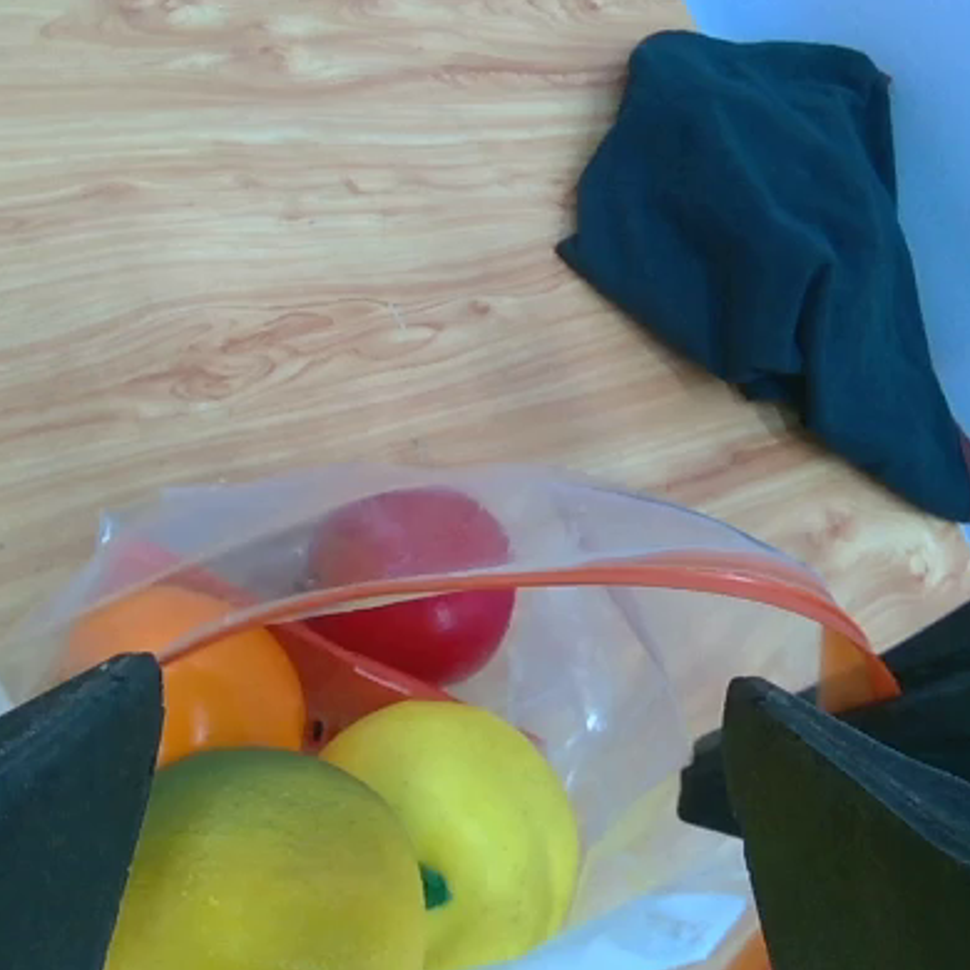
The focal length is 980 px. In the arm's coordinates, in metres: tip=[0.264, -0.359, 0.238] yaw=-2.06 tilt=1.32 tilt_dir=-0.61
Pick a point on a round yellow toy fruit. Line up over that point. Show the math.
Round yellow toy fruit: pixel (264, 958)
Spot straight below the gripper: (324, 760)
Gap right in the image ≈ -0.011 m
Gap up in the image ≈ -0.037 m
Image right, in the arm's axes = (cos(yaw), sin(yaw)) = (cos(-2.06), sin(-2.06)) = (-0.470, -0.883)
Image up, in the arm's axes = (-sin(yaw), cos(yaw)) = (0.883, -0.470)
Move = gap right × image right + gap up × image up = -0.011 × (-0.470, -0.883) + (-0.037) × (0.883, -0.470) = (-0.028, 0.027) m
Goal = tip + move = (0.264, -0.359) + (-0.028, 0.027) = (0.236, -0.332) m
Length of the move = √((-0.028)² + 0.027²) = 0.039 m
Lined up to begin with (within 0.02 m)? 0.039 ≥ 0.02, so no
